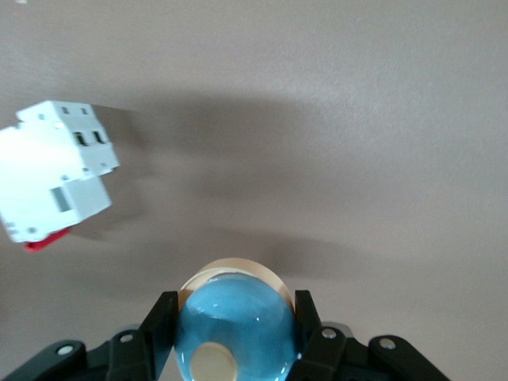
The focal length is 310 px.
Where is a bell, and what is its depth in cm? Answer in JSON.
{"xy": [234, 334], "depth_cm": 12.5}
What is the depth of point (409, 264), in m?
0.201
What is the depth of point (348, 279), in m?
0.206
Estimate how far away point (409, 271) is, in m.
0.202
